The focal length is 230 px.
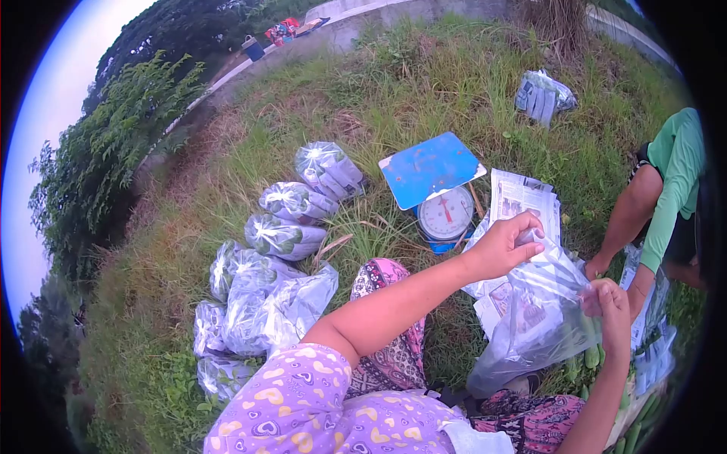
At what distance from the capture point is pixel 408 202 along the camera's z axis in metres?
0.679

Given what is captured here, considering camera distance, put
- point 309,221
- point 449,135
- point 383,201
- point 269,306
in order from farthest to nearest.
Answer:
1. point 309,221
2. point 383,201
3. point 449,135
4. point 269,306

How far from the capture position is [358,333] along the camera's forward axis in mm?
302

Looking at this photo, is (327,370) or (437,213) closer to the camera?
(327,370)

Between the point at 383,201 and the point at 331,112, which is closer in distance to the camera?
the point at 383,201

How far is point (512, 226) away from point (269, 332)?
723 millimetres

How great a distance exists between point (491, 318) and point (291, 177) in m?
1.170

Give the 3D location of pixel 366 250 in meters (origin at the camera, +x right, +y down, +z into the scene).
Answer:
(0.022, 0.073, 0.777)

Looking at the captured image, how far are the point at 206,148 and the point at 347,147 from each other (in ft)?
6.241

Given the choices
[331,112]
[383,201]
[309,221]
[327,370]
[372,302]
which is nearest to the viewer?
[327,370]

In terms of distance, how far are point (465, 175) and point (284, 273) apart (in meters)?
0.718

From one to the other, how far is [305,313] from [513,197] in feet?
2.716

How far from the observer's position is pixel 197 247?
1.106 m

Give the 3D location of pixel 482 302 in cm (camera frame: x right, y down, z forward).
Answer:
(39.7, 24.0, 65.3)

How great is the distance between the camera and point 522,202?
69.7 centimetres

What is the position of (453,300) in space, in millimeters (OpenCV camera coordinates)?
(312, 241, 709)

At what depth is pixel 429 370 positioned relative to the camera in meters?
0.555

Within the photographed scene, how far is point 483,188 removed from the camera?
0.789m

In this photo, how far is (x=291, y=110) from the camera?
1.756 m

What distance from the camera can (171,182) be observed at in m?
1.985

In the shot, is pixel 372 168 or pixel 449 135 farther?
pixel 372 168

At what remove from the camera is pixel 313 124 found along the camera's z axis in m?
1.380

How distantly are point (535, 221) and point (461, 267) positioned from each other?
0.122 m
